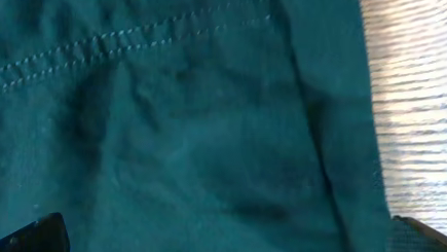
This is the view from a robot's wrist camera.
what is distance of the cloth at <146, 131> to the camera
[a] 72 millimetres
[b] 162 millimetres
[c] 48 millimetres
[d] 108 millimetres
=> b
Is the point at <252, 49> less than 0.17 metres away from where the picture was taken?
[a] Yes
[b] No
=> a
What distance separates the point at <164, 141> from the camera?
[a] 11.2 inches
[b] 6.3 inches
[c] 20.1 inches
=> b
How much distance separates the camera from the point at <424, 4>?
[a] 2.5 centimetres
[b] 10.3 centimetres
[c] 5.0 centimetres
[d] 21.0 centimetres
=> b
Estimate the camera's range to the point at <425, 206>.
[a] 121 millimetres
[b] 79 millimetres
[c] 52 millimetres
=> a
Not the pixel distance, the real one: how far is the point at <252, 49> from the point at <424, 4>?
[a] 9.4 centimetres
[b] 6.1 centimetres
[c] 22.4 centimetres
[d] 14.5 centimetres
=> b
